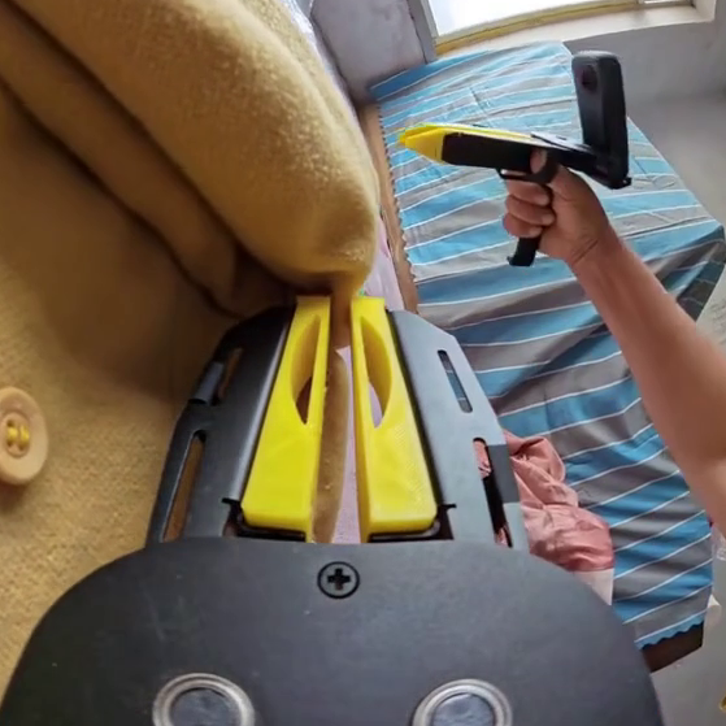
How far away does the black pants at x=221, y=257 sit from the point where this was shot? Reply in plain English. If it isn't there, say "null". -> null
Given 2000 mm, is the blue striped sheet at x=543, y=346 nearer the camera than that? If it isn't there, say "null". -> yes
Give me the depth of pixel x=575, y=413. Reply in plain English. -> Its depth is about 944 mm.
